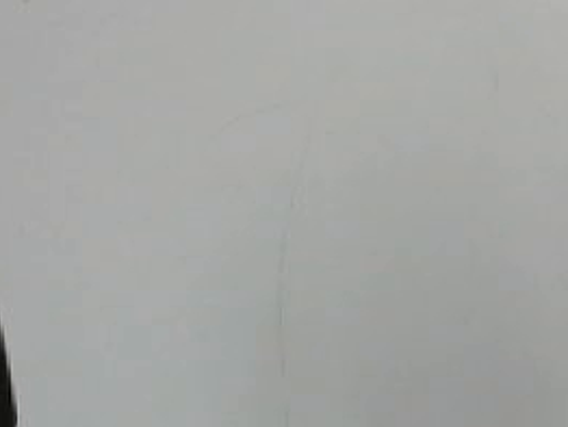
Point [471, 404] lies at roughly 0.38 meters from the camera.
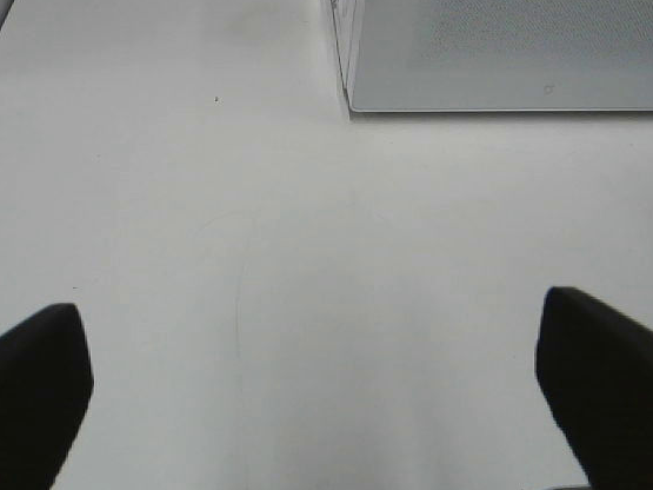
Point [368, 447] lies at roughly 0.35 meters from the camera.
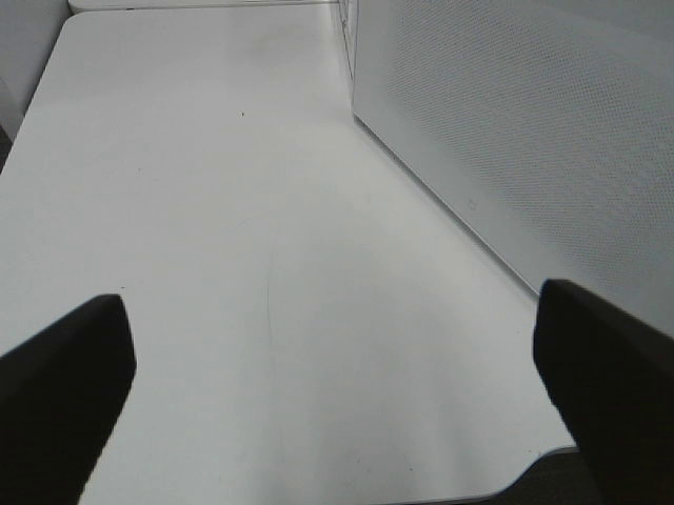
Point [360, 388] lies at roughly 0.36 meters from the camera.
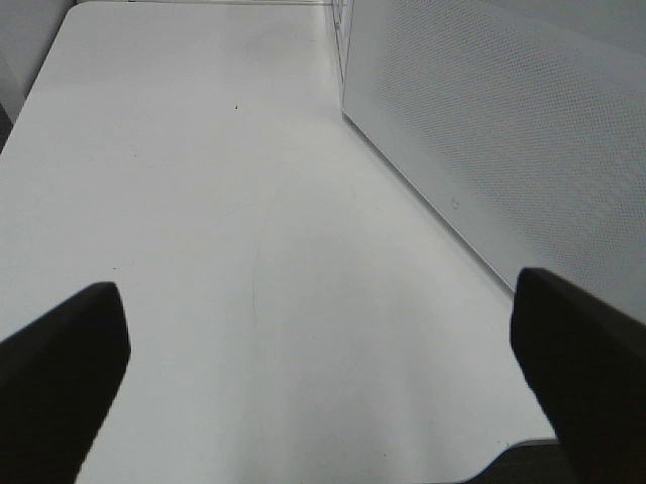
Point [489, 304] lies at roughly 0.40 meters from the camera.
